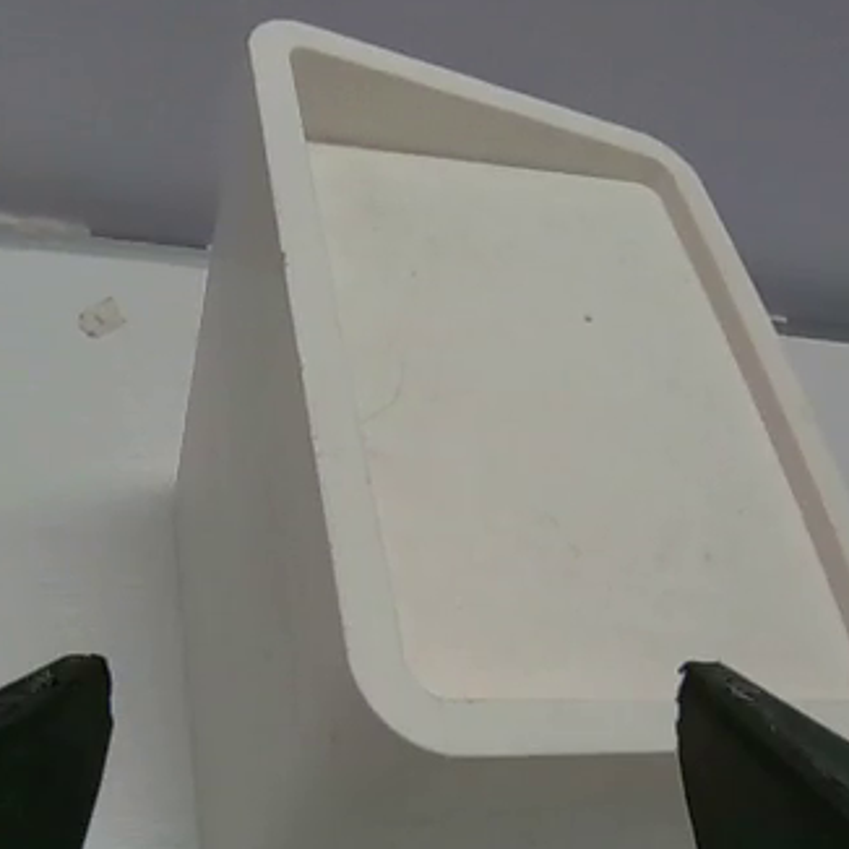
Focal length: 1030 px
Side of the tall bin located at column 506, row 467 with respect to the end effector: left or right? Right.
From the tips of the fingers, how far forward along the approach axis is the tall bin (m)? 0.146 meters.
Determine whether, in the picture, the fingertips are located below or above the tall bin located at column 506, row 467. Below.
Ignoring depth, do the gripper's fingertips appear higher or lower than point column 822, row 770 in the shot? Higher.
